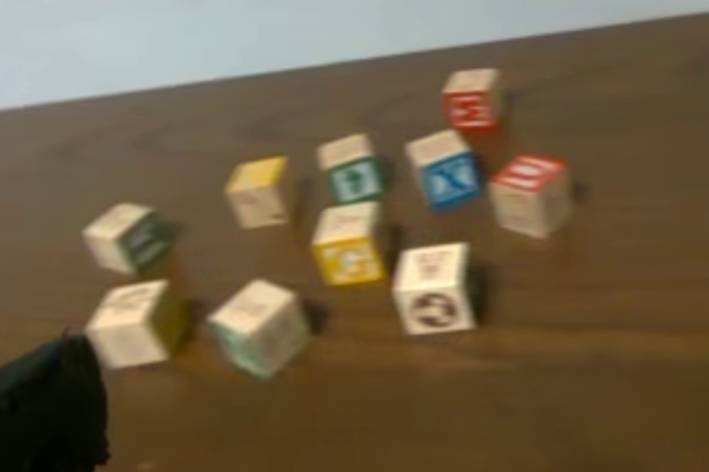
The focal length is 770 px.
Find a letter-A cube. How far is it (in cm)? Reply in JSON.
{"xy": [529, 186], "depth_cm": 39.0}
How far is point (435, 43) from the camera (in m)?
0.642
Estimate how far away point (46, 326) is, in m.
0.436
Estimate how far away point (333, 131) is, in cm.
56.1
